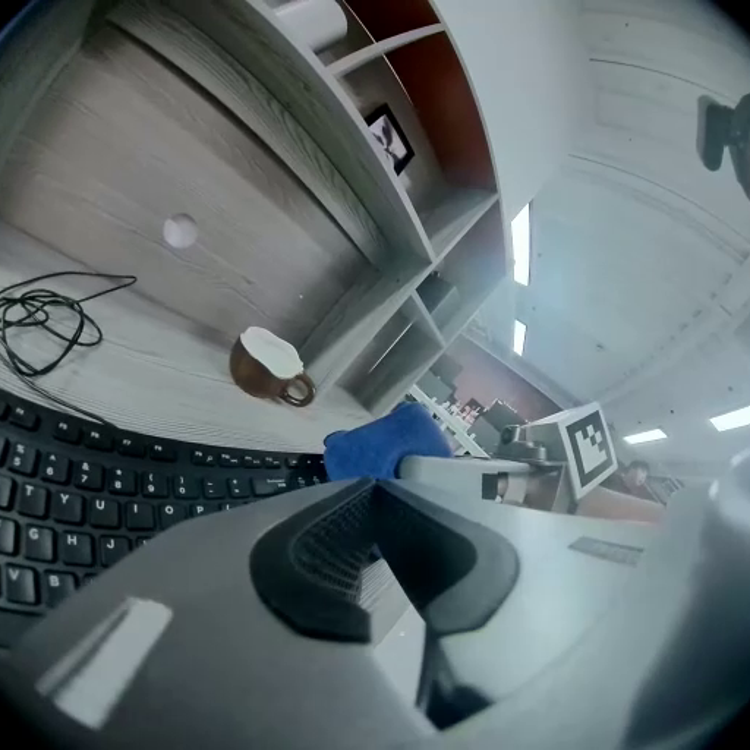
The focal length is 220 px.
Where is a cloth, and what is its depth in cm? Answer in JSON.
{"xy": [371, 451], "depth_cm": 18.1}
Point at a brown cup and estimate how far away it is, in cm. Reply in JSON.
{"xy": [248, 371], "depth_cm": 26.2}
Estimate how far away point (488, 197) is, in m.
0.34
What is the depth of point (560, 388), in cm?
408.3
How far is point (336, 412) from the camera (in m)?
0.45
